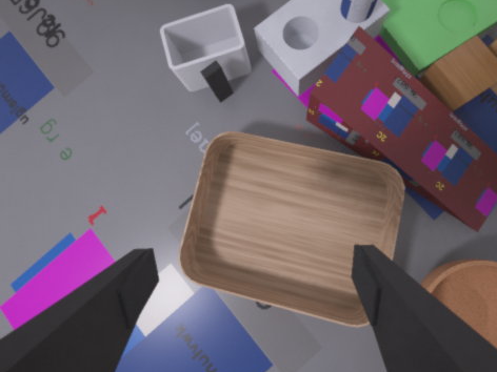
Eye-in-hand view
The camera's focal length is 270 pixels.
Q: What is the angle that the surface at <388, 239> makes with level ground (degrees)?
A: 90
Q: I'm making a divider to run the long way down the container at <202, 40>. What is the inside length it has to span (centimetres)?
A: 6.2
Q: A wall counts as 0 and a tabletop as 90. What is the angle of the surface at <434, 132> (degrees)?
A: 72
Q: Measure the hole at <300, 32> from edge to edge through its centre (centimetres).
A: 3.2
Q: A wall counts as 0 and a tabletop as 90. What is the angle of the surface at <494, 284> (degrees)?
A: 42
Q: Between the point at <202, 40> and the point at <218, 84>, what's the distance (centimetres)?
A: 6.3
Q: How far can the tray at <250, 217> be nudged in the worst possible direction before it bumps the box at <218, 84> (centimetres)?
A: 4.4
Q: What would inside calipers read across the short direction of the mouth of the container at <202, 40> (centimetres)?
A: 3.8
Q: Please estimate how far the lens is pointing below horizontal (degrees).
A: 79
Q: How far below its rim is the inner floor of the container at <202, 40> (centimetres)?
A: 3.9
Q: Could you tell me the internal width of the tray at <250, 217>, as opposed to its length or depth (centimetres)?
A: 12.6
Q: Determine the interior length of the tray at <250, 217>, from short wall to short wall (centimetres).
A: 16.2
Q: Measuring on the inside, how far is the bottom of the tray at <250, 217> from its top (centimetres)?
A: 3.4
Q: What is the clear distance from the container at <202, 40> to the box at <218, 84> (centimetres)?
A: 0.8
